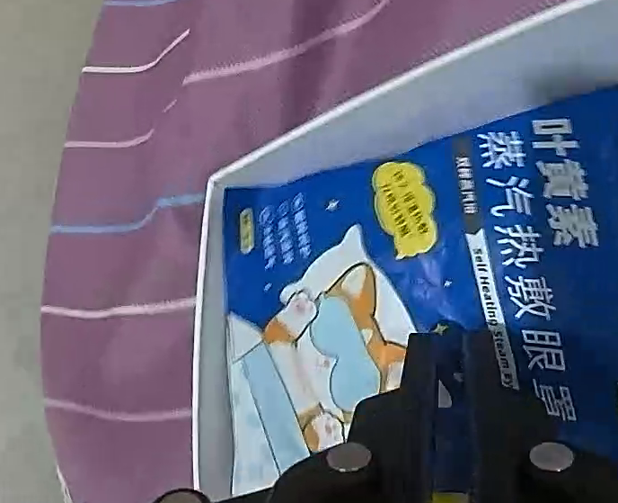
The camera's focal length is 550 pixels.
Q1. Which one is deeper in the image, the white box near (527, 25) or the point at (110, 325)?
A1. the point at (110, 325)

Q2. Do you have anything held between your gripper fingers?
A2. Nothing clearly held

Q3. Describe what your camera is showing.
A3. A blue steam eye mask packet with a cartoon animal on it lies in a white box on purple striped fabric, with your dark gripper fingers above it.

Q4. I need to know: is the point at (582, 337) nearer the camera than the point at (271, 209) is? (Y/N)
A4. Y

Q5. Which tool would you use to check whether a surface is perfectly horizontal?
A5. A spirit level

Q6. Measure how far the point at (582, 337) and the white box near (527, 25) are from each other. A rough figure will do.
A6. around 63 mm

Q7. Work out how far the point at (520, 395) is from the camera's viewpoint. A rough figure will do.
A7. around 92 mm

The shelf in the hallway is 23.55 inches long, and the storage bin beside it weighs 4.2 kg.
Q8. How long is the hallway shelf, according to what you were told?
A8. The hallway shelf is 23.55 inches long.

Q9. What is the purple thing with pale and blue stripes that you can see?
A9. Fabric

